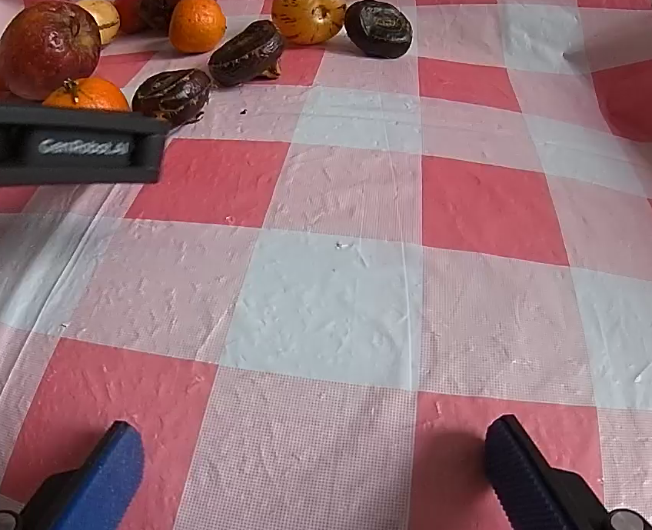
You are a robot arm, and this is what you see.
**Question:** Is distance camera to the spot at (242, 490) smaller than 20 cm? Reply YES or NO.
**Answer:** YES

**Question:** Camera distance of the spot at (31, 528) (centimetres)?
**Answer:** 6.3

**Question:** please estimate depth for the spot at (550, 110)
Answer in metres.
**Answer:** 0.235

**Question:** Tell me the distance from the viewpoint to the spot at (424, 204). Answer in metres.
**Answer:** 0.178

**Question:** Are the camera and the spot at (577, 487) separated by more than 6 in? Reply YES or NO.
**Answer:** NO

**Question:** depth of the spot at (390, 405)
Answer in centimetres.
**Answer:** 12.3

